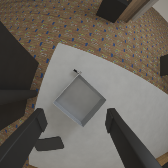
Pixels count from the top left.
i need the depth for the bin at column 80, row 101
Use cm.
34.9 cm, roughly.

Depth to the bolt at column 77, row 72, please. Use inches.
The bolt at column 77, row 72 sits about 13.6 in away.

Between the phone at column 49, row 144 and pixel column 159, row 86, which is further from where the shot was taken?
Pixel column 159, row 86 lies farther out.

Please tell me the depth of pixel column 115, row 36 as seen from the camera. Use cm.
Looks like 120.5 cm.

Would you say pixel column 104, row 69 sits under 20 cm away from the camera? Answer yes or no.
No

